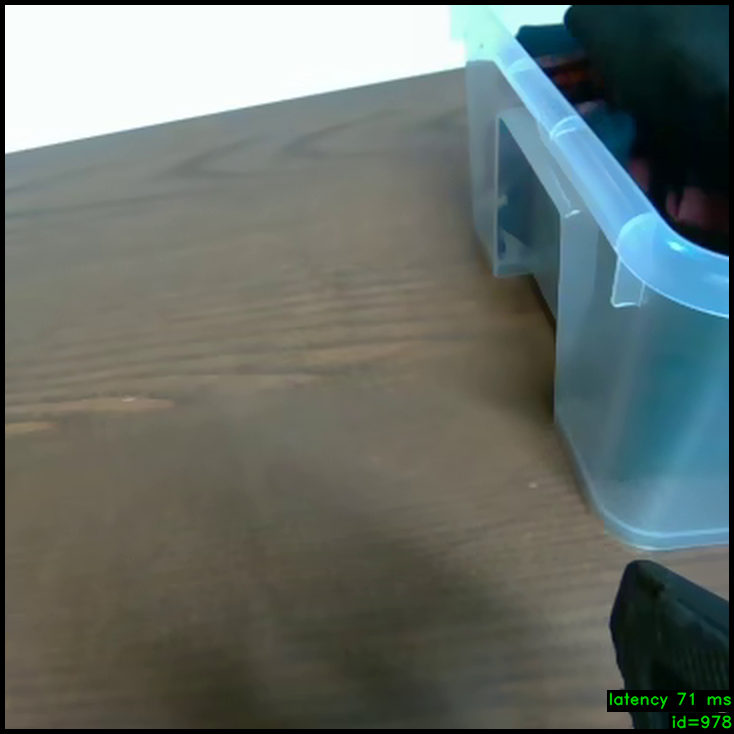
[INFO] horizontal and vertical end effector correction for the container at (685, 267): 9.0 cm right; 2.9 cm up.
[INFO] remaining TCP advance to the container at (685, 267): 7.0 cm.
